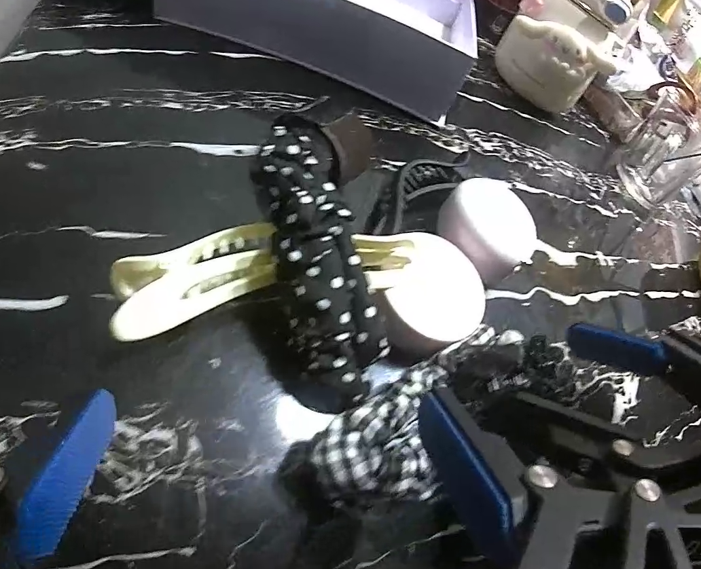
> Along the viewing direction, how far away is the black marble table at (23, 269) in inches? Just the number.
5.1
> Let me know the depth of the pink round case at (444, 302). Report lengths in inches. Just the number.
6.5
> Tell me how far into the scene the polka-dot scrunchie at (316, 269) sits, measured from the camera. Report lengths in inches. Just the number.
5.2
